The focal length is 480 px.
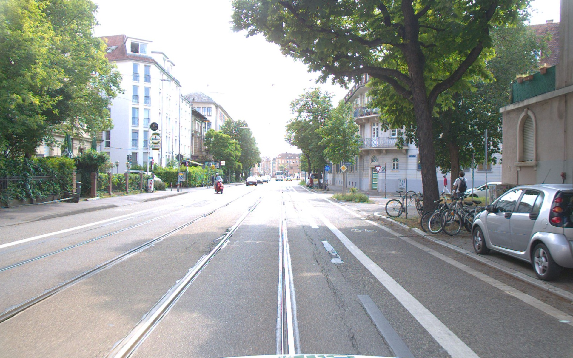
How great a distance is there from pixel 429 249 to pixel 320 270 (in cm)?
384

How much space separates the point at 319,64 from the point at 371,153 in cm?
3402

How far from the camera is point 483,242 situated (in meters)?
10.1

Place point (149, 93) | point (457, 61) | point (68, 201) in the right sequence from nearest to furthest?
point (457, 61) < point (68, 201) < point (149, 93)

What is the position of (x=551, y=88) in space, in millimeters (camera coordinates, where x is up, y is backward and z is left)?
(2856, -16538, -8937)

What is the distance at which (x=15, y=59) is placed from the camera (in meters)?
17.3

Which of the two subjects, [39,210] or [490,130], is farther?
[490,130]

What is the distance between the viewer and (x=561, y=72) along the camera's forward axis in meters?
15.8

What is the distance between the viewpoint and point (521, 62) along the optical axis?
26099mm

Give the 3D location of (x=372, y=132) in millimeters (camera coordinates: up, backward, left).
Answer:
(4491, -52481, -8877)

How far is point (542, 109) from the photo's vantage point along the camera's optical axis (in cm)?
1685

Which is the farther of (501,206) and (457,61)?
(457,61)

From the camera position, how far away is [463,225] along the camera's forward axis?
1355cm

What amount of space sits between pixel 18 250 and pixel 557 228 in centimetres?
989

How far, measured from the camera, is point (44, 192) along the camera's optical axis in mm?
22602

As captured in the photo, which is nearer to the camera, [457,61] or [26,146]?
[457,61]

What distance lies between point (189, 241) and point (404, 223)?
25.4ft

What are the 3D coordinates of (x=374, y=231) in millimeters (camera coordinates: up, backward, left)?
(-1573, -14315, -2483)

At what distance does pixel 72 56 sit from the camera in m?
21.3

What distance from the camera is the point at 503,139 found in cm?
1972

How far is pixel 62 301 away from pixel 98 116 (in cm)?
2105

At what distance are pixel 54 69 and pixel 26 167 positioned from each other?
434cm

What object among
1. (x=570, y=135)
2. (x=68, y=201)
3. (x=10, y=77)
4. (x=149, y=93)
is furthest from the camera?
(x=149, y=93)
